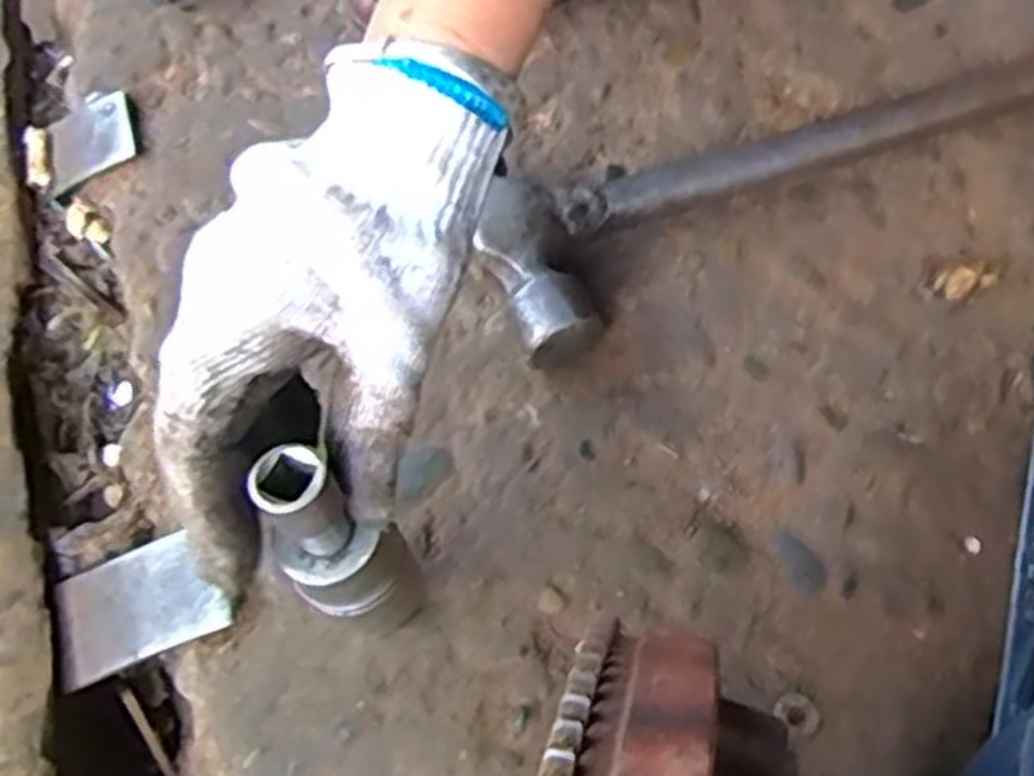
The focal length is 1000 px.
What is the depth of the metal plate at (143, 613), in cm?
40.7
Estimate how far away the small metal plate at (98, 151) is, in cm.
53.2
